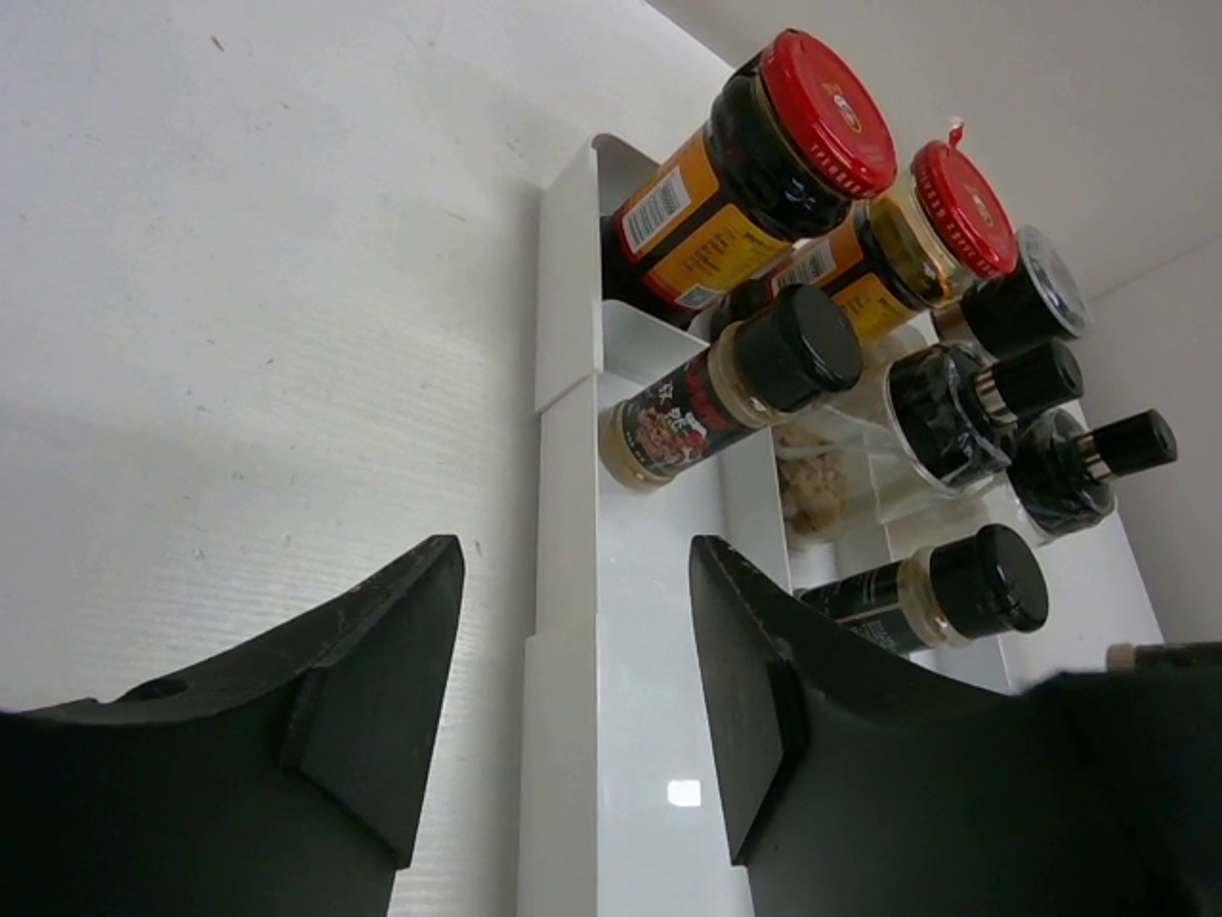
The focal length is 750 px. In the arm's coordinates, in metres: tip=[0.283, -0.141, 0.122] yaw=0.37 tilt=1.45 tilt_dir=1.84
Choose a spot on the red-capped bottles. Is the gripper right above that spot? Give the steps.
Red-capped bottles: pixel (825, 104)
Spot straight below the gripper: (361, 670)
Gap right in the picture ≈ 0.076 m
Gap up in the picture ≈ 0.173 m
Picture right, in the arm's axes = (cos(yaw), sin(yaw)) = (cos(0.37), sin(0.37)) = (0.932, 0.362)
Picture up, in the arm's axes = (-sin(yaw), cos(yaw)) = (-0.362, 0.932)
Move = gap right × picture right + gap up × picture up = 0.076 × (0.932, 0.362) + 0.173 × (-0.362, 0.932) = (0.008, 0.189) m
New position = tip + move = (0.283, -0.141) + (0.008, 0.189) = (0.291, 0.048) m
Distance to move = √(0.008² + 0.189²) = 0.189 m
Lined up (within 0.02 m)? 0.189 ≥ 0.02, so no
